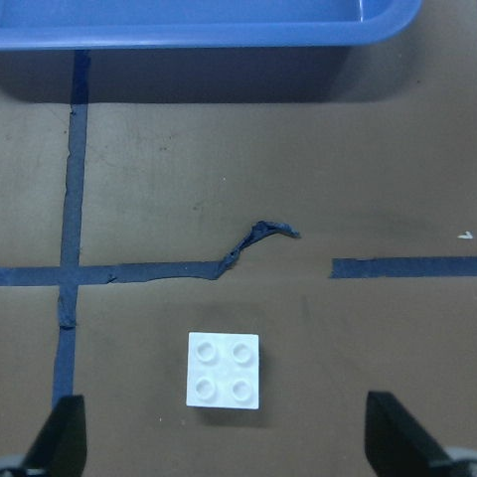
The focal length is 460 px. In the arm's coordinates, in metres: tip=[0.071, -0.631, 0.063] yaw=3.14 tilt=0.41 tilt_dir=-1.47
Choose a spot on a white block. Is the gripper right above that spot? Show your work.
White block: pixel (223, 362)
Where the gripper would land: (222, 403)
Offset right in the picture ≈ 0.001 m
Offset up in the picture ≈ 0.017 m
Picture right, in the arm's axes = (cos(yaw), sin(yaw)) = (cos(3.14), sin(3.14)) = (-1.000, 0.002)
Picture up, in the arm's axes = (-sin(yaw), cos(yaw)) = (-0.002, -1.000)
Move = offset right × picture right + offset up × picture up = 0.001 × (-1.000, 0.002) + 0.017 × (-0.002, -1.000) = (-0.001, -0.017) m
Goal = tip + move = (0.071, -0.631) + (-0.001, -0.017) = (0.070, -0.648) m
Length of the move = √((-0.001)² + (-0.017)²) = 0.017 m
Lined up (within 0.02 m)? 0.017 < 0.02, so yes
